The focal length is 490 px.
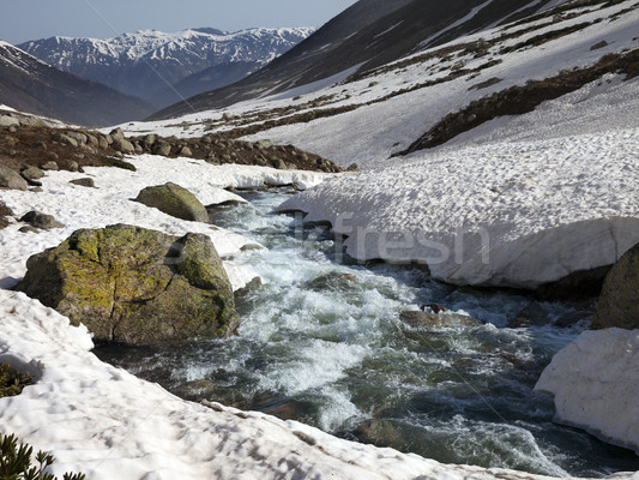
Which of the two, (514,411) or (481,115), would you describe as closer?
(514,411)

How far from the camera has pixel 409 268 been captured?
1631 centimetres

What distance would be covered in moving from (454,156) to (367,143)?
24496mm

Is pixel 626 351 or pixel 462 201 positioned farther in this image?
pixel 462 201

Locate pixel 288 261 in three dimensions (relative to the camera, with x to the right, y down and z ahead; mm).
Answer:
(-1111, 749, 17335)

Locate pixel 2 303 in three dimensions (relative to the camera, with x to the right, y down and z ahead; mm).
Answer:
(-6592, 1311, 10151)

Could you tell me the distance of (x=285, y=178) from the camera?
3489cm

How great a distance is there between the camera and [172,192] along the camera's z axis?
21025 mm

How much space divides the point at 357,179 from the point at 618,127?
1358cm

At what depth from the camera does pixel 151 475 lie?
522cm

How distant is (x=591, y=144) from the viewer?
19.4 meters

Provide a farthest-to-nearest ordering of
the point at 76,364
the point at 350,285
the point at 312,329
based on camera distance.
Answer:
the point at 350,285, the point at 312,329, the point at 76,364

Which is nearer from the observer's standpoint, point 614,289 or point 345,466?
point 345,466

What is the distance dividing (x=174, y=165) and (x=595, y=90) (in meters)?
29.9

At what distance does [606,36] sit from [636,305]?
54121 millimetres

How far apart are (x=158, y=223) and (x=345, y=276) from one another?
26.2 ft

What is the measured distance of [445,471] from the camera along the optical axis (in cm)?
604

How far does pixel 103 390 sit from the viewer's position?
23.0 ft

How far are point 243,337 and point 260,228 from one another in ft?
34.2

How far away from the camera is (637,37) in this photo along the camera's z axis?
151 ft

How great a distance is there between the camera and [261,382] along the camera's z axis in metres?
9.91

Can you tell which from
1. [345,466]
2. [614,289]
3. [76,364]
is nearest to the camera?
[345,466]

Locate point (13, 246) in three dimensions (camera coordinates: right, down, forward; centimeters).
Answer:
(-916, 20, 1460)
